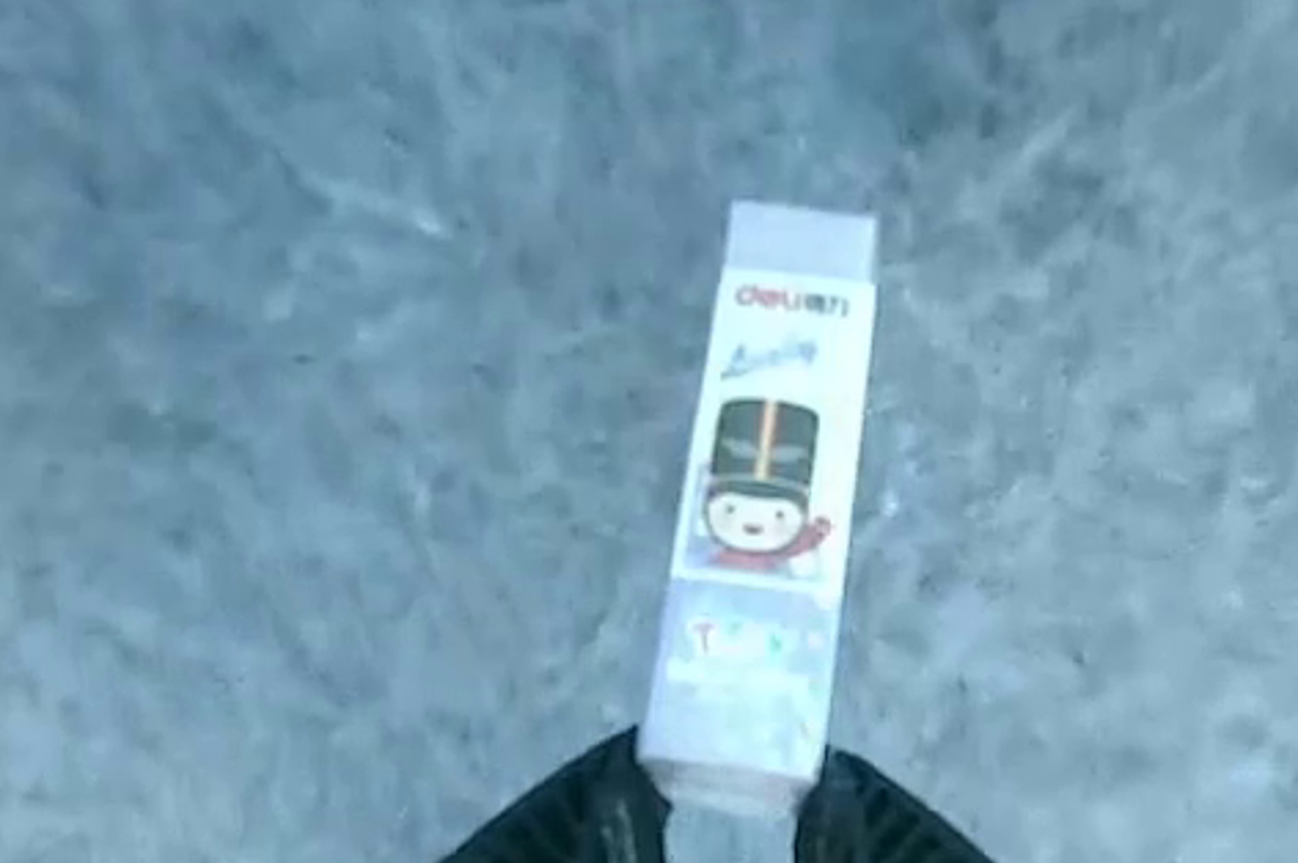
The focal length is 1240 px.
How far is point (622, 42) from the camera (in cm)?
13.7
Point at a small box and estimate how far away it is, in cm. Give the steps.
Location: (738, 718)
Edges: (721, 807), (820, 214)
Size in pixels = √((820 − 721)² + (807 − 214)²) = 601 px
Physical size ≈ 6.0 cm
Distance = focal length × physical size / size in pixels = 1240 × 6.0 / 601 = 12.4 cm
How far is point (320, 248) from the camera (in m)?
0.15
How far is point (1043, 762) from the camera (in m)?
0.18
